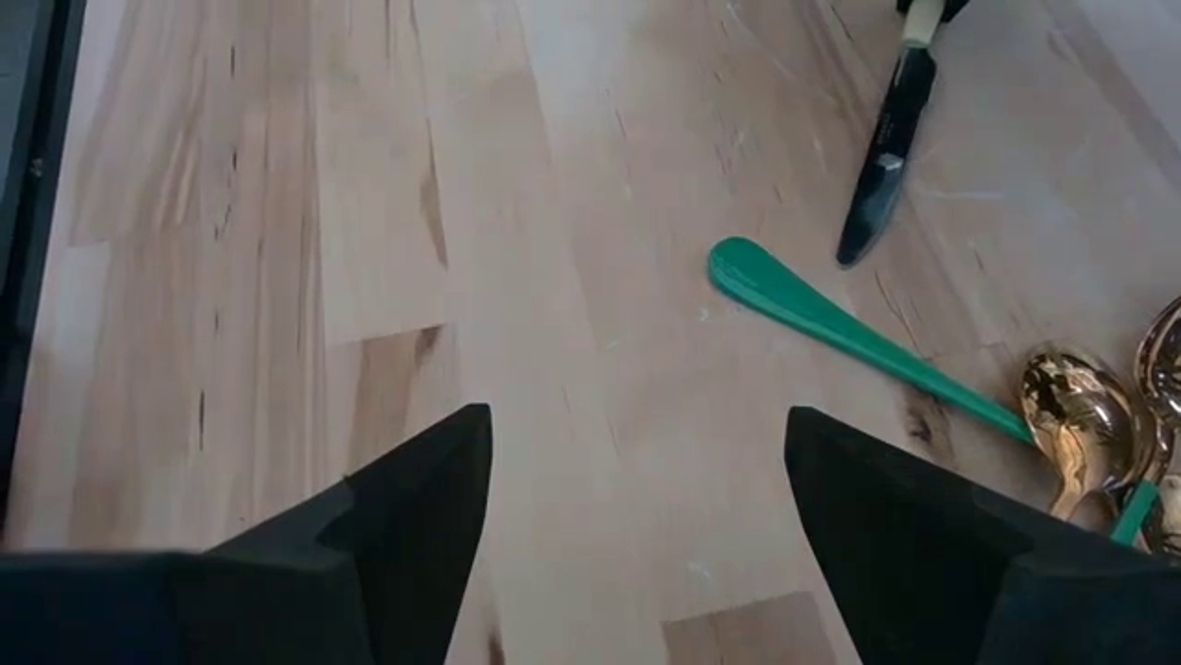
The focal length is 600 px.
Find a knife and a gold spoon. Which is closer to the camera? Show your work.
Knife: pixel (879, 181), depth ~ 21.7 cm
Gold spoon: pixel (1076, 403), depth ~ 18.3 cm
Comparison: 18.3 < 21.7
Closer to the camera: gold spoon
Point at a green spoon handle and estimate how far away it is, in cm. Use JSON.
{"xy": [751, 278], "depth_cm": 20.4}
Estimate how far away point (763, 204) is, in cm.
21.8
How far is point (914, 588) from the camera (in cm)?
7.2
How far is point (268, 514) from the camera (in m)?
0.177
